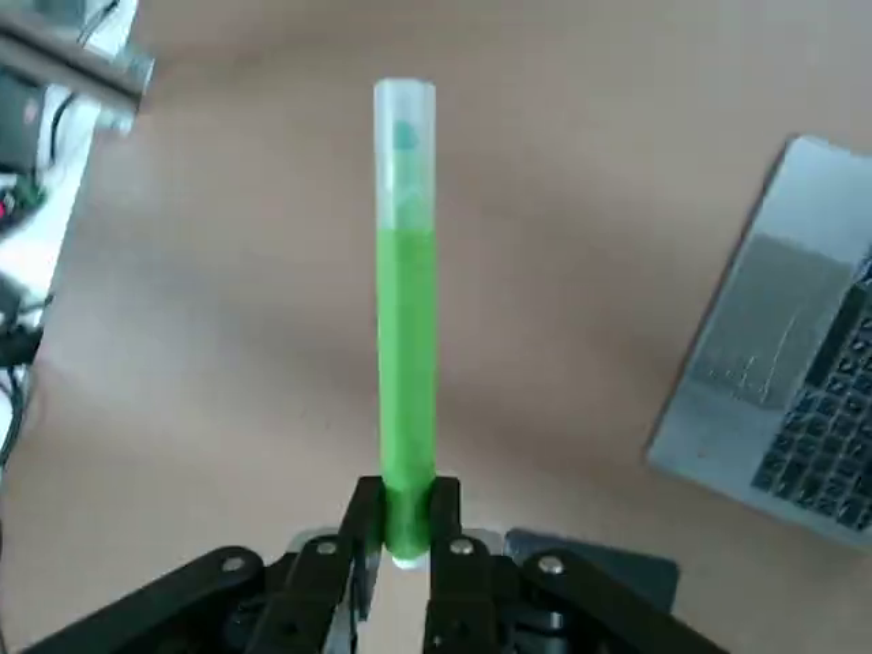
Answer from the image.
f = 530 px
From the look of it, the green pen is 13.1 centimetres from the camera.
The breadth of the green pen is about 1.5 centimetres.
The length of the green pen is about 12.3 centimetres.
